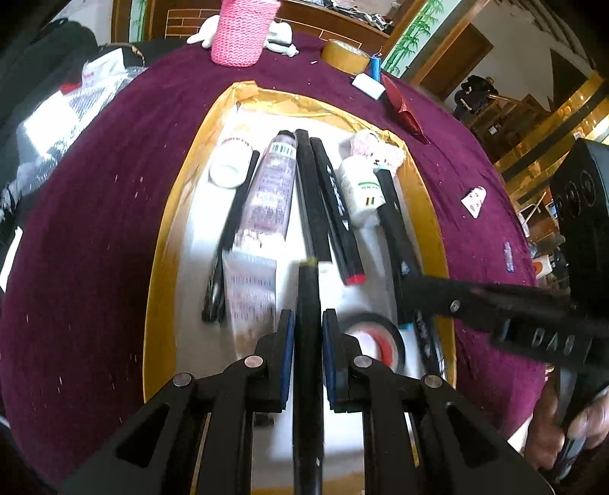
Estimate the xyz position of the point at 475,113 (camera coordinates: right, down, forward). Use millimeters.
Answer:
(2273, -1926, 2050)

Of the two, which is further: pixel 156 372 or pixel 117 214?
pixel 117 214

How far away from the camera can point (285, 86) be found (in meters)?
0.258

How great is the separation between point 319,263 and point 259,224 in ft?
0.158

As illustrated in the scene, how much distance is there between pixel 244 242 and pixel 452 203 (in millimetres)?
307

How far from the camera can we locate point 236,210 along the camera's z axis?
0.154 meters

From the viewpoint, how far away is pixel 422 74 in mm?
850

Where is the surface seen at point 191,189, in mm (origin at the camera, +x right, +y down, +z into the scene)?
(-70, -41, 126)

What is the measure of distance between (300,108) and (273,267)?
149 mm

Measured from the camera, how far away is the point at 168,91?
0.185 m

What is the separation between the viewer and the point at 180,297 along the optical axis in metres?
0.117

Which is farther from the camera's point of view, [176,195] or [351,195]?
[351,195]

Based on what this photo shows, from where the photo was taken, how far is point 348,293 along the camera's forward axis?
0.163m

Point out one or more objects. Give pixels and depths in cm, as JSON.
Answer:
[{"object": "tape roll", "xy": [376, 338], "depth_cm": 14.4}, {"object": "white eraser", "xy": [367, 86], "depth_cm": 32.6}, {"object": "yellow-rimmed white tray", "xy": [160, 243], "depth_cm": 9.2}, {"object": "white card", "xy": [474, 200], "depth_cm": 32.2}, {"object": "red packet", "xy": [403, 108], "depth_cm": 29.8}, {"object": "white bottle", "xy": [360, 187], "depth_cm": 17.1}]

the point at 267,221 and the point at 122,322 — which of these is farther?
the point at 267,221

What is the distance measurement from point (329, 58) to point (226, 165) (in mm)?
416

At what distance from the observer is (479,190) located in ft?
1.106

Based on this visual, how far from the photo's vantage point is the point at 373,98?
0.340 metres
